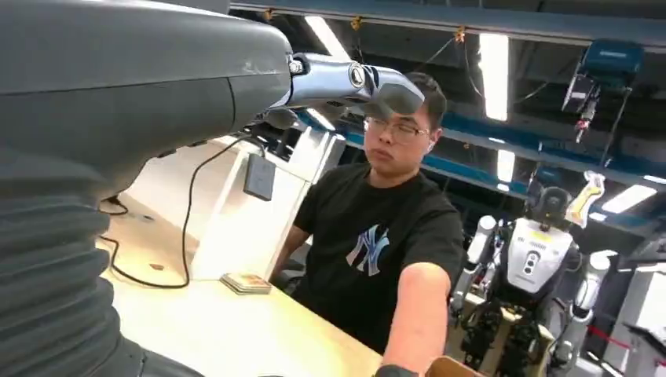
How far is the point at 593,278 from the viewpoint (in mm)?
1718

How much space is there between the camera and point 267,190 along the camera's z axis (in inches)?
22.92

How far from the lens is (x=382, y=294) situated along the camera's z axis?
789 millimetres

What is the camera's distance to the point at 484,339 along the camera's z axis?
6.671ft
